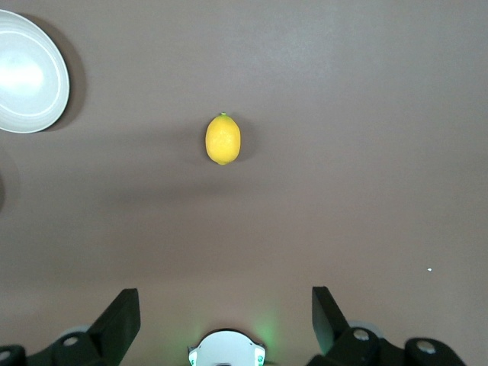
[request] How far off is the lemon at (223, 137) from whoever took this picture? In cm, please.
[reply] approx. 49.7 cm
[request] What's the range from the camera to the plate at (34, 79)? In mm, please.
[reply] approx. 521 mm
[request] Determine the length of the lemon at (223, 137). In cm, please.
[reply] approx. 9.2 cm
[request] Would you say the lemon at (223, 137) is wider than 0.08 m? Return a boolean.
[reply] false
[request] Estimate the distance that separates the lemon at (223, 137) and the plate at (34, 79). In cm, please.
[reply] approx. 35.6 cm
